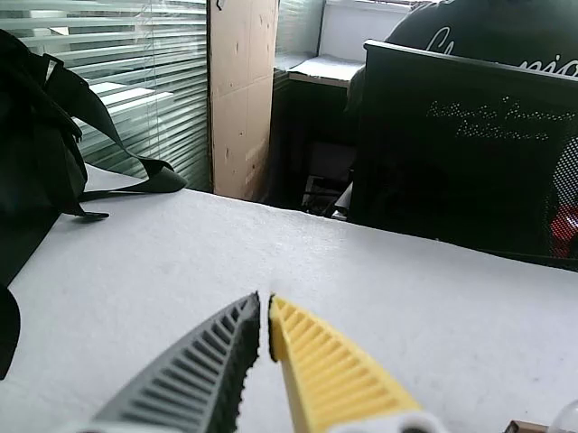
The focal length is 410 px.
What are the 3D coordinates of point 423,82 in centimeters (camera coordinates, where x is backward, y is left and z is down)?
(-49.4, -16.2, -16.3)

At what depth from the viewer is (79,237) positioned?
416 millimetres

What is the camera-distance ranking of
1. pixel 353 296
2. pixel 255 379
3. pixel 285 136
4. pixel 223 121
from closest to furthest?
pixel 255 379 → pixel 353 296 → pixel 223 121 → pixel 285 136

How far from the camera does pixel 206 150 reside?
1083 millimetres

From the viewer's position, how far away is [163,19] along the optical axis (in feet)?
2.642

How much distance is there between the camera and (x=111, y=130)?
1.640 feet

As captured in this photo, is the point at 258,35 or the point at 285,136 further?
the point at 285,136

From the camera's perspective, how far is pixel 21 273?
14.13 inches

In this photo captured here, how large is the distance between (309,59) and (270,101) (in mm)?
571

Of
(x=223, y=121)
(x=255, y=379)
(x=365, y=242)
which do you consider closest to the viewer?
(x=255, y=379)

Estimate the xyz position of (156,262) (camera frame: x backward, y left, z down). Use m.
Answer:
(-0.392, 0.127, 0.044)

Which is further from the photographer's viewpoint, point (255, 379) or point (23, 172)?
point (23, 172)

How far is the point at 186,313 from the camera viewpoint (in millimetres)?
336

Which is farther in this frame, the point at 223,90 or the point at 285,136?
the point at 285,136

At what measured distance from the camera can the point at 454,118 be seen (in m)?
0.515

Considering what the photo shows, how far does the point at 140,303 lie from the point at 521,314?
1.123ft

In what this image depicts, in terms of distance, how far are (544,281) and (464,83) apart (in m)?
0.238

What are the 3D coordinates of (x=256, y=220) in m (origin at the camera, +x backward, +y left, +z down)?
(-0.485, 0.040, 0.003)

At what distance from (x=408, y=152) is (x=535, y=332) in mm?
289

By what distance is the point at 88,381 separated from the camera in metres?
0.272

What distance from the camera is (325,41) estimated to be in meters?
2.043

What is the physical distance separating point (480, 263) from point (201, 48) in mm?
792

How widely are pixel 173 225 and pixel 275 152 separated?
1220mm
